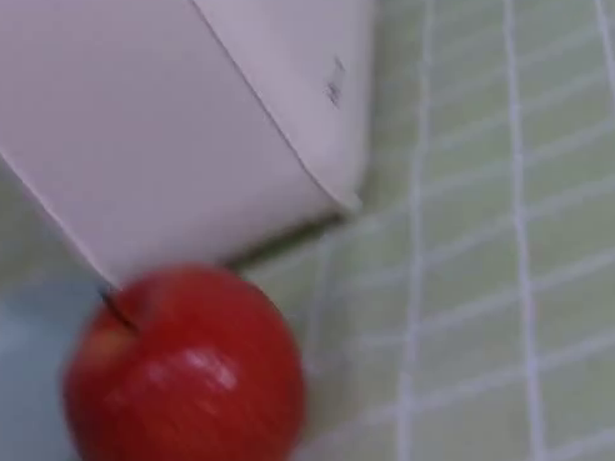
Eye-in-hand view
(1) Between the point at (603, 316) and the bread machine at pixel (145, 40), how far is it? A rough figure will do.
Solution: 202 millimetres
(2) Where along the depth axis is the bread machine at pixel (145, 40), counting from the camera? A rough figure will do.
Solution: 446 millimetres
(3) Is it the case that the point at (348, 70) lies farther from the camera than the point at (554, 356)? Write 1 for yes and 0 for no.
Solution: 1
